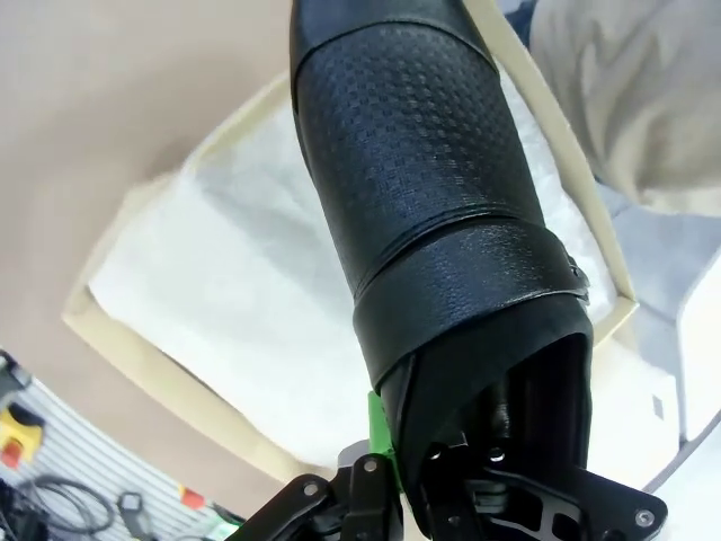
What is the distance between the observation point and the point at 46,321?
33.2 cm

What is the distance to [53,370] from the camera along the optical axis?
0.353 metres

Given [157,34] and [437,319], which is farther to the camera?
[157,34]

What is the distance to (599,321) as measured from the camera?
1.139ft

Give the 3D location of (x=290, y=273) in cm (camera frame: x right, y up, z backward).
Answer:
(-4.4, 0.3, -24.2)

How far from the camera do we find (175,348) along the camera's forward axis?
1.119 feet

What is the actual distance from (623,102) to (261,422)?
0.521m

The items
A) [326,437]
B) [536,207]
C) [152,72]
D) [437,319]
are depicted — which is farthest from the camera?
[326,437]

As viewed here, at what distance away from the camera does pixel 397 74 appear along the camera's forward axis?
0.107 metres

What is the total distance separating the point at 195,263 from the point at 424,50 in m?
0.194

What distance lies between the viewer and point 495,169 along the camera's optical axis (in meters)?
0.105

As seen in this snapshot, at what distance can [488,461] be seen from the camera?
9.4 cm

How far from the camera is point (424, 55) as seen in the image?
108mm

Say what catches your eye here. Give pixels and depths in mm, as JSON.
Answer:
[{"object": "box", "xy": [114, 339], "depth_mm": 334}]

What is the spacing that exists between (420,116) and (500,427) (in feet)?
0.299

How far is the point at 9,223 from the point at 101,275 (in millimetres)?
146

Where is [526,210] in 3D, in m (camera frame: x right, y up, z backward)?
(0.045, 0.019, -0.107)

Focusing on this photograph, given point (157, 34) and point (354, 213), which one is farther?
point (157, 34)
